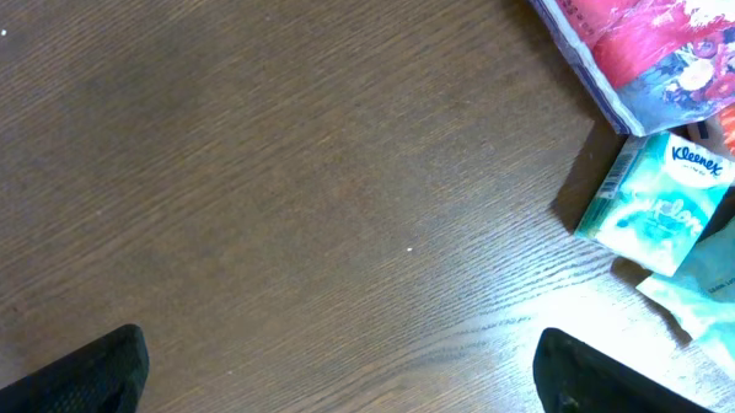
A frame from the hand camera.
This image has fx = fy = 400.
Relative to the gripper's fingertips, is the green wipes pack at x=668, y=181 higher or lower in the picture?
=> In the picture, the green wipes pack at x=668, y=181 appears higher than the gripper's fingertips.
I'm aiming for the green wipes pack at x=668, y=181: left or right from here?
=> Right, no doubt.
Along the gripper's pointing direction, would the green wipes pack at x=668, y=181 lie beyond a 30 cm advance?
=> nope
